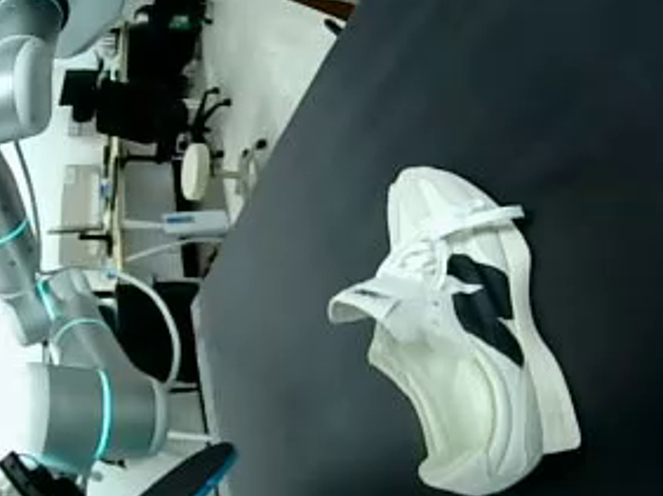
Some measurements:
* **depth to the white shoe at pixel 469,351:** 32.2 centimeters.
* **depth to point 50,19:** 62.0 centimeters.
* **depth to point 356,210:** 61.0 centimeters.
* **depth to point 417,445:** 48.0 centimeters.
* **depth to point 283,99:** 272.2 centimeters.
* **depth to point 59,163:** 394.0 centimeters.
